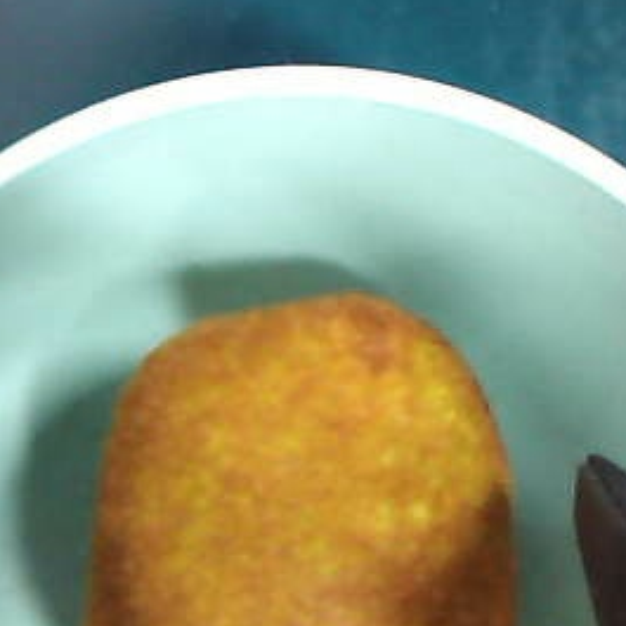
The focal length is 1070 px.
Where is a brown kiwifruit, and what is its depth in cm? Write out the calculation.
Position in the image: (301, 551)
Endpoints: (90, 545), (513, 545)
Span in pixels = 513 − 90 = 423 px
Physical span ≈ 5.1 cm
Depth = focal length × physical span / span in pixels = 1070 × 5.1 / 423 = 12.9 cm
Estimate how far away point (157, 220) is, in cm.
14.3
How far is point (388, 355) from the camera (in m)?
0.13
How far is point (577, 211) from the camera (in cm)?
12.6
